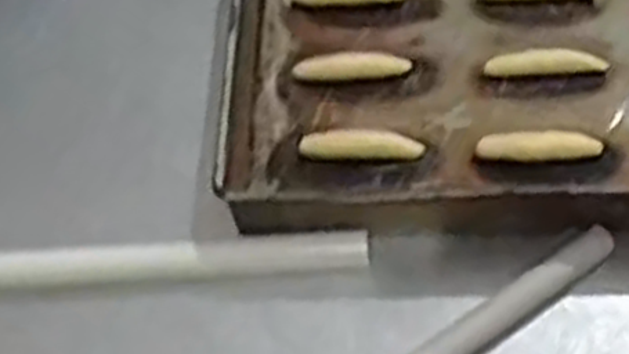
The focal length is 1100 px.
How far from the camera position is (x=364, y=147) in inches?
27.68

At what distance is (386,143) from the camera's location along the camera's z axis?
2.297 ft

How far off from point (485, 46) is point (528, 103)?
0.051 metres

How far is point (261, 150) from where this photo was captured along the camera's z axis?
28.04 inches

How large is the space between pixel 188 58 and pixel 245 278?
187 mm

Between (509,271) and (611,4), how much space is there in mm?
212

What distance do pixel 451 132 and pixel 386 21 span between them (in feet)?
0.338

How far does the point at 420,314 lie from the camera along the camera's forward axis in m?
0.636

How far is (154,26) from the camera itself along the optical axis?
780 mm

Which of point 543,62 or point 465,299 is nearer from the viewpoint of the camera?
point 465,299

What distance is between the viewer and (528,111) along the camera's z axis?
705 millimetres

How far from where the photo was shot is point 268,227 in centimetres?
68.4

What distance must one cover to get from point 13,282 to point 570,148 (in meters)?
0.349

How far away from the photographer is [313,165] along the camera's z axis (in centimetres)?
71.3

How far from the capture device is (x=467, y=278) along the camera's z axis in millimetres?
653

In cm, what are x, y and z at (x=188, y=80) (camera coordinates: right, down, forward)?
(-8.6, -6.6, 77.5)

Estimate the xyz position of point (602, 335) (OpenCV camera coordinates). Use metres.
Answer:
(0.168, 0.092, 0.630)

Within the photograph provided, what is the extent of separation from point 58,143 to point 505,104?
0.298m

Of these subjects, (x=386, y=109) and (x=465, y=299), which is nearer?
(x=465, y=299)

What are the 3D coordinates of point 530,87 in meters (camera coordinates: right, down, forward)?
(0.141, -0.058, 0.715)
